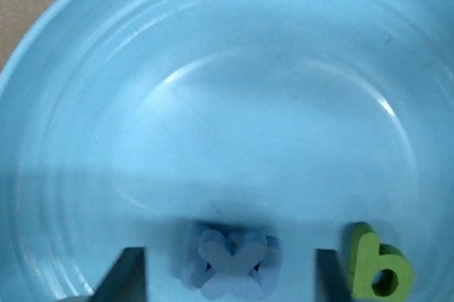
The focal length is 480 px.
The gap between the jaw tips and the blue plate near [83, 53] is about 3.7 in.
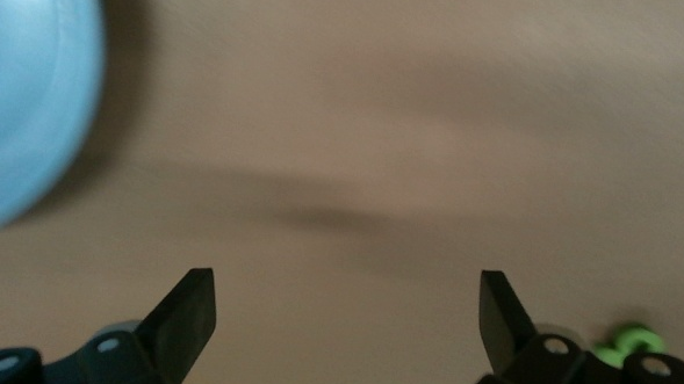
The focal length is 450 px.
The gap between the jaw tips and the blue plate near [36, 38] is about 6.8 in.
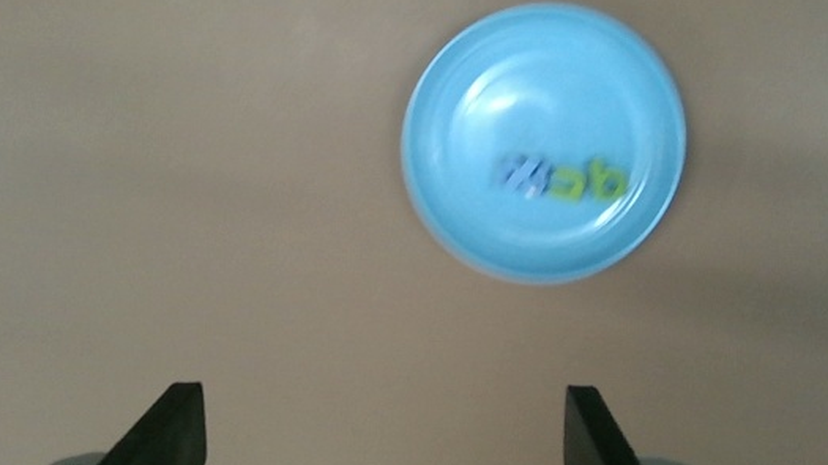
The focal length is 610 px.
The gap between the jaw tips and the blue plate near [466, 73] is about 13.1 in.
